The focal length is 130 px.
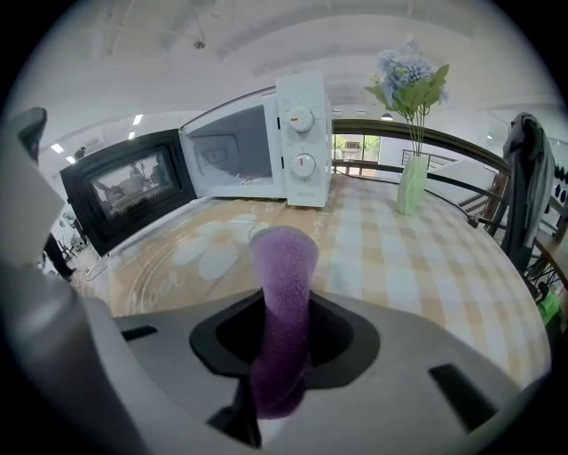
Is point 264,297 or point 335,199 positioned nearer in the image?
point 264,297

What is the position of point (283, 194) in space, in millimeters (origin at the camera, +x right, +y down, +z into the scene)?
(-4, -65, 291)

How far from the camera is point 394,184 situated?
1.364 ft

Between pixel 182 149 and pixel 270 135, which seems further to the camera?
pixel 182 149

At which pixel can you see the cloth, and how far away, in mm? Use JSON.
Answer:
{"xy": [282, 292], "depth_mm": 86}

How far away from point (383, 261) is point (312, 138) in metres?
0.204

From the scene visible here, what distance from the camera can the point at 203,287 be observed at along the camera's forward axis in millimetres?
129

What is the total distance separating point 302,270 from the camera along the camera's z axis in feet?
0.306

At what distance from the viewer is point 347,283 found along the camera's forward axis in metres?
0.123

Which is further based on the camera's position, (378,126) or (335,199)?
(378,126)

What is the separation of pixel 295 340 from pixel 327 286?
0.064 meters

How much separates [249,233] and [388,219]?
258 millimetres

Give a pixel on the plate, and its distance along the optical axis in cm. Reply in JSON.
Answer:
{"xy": [163, 266], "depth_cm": 15.8}

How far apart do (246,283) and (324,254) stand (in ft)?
0.327

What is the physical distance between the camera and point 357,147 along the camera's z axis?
15.319 ft

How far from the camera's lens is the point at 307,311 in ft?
0.274

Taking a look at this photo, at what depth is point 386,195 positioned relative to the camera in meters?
0.323

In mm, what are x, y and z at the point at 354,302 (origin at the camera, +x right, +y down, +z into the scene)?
(68, 77, 111)

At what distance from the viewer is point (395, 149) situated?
407.0cm
